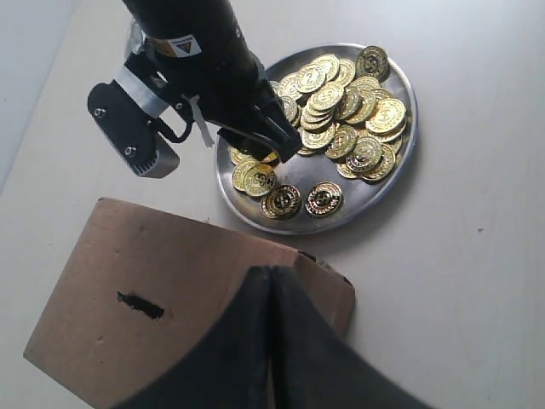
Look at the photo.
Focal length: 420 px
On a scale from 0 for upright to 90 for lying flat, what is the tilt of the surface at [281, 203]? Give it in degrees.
Roughly 83°.
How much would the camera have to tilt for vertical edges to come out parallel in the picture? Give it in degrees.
Roughly 56°.
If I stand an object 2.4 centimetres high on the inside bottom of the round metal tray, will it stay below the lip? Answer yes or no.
No.
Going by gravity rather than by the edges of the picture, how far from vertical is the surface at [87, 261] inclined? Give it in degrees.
Roughly 90°.
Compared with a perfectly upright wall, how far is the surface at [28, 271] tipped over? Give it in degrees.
Roughly 90°.
